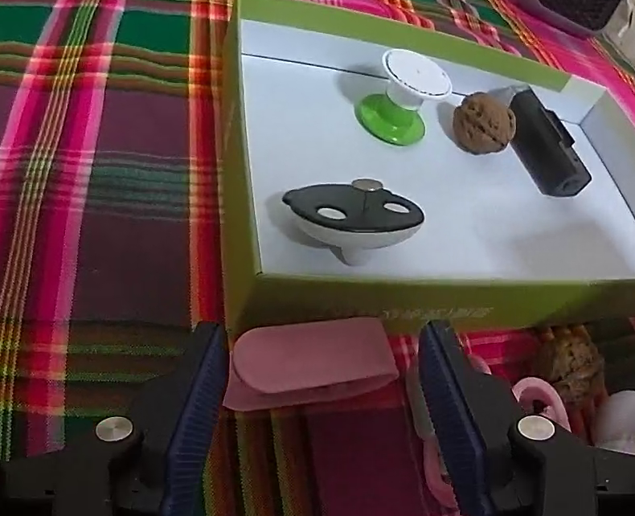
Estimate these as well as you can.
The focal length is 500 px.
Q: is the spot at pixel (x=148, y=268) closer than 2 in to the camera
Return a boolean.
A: False
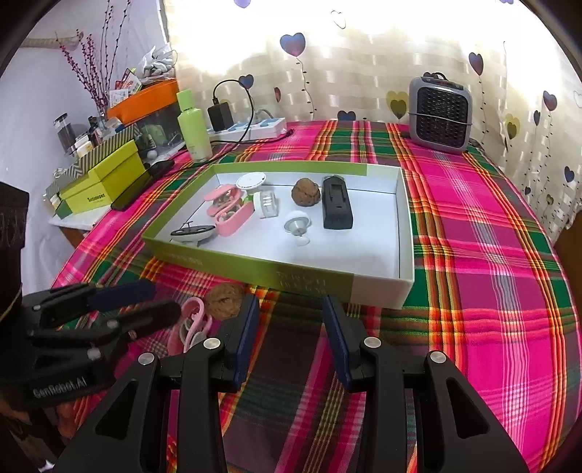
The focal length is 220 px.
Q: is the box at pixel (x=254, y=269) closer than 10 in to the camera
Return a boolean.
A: True
